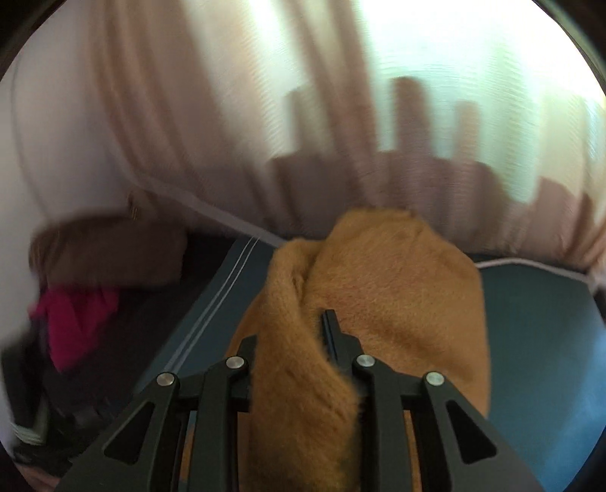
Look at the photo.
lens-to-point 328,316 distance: 0.111 m
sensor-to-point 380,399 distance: 0.062 m
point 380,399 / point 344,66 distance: 0.311 m
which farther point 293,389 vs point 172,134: Point 172,134
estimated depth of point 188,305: 0.357 m
